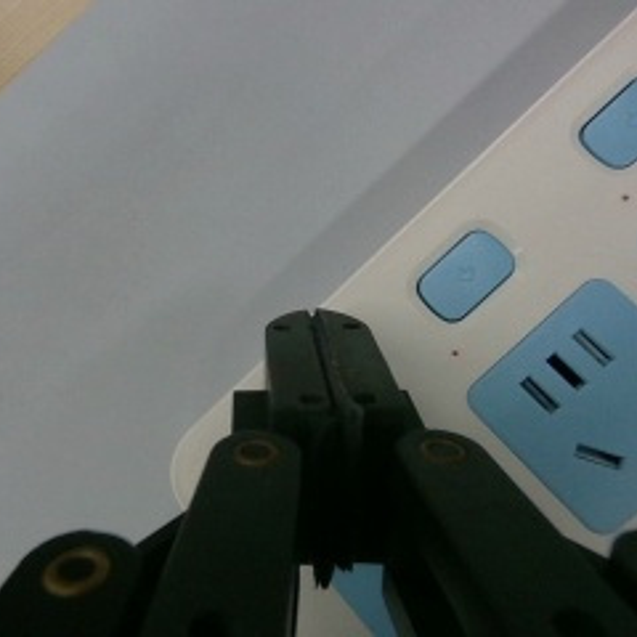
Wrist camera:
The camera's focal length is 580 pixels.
1. If this photo were turned upside down, would the blue socket show up to the right or left of the small blue button at column 465, row 274?
left
2. If the camera rolled a half turn around its lens axis, which side of the image would the blue socket be on, left or right?
left
3. If the small blue button at column 465, row 274 were used as a stand-in for the size of the blue socket, would that underestimate or overestimate the size of the blue socket?
underestimate
4. If the robot kept only the right half of the image, would the small blue button at column 465, row 274 still be visible?
yes
5. If a printer prints this photo starting from its bottom edge, which of the blue socket or the small blue button at column 465, row 274 gets printed first?
the blue socket
6. If the small blue button at column 465, row 274 and the blue socket were moved into a crowded drawer, which would need the larger clear patch, the small blue button at column 465, row 274 or the blue socket?
the blue socket
